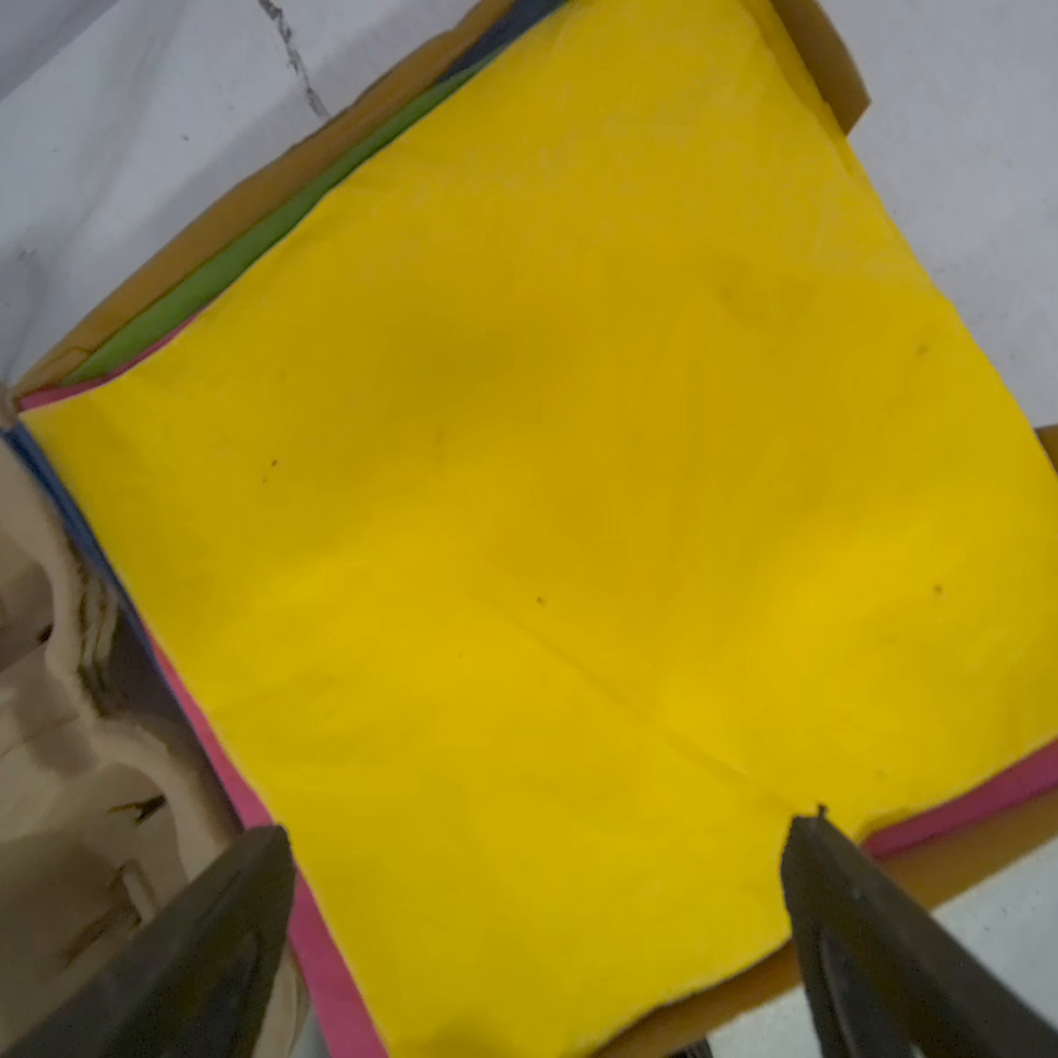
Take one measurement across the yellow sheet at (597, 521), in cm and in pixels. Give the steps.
Real size ≈ 20.0 cm
Edge pixels: (230, 753), (945, 302)
Size in the image = √((945 − 230)² + (753 − 302)²) = 845 px
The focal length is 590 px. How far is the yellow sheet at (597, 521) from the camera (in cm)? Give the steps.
Depth = focal length × real size / size in the image = 590 × 20.0 / 845 = 14.0 cm
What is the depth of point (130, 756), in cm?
15.3
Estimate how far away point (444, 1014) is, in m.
0.142
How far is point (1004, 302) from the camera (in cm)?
17.7
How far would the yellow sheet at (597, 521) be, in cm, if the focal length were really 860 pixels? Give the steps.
Depth = focal length × real size / size in the image = 860 × 20.0 / 845 = 20.4 cm
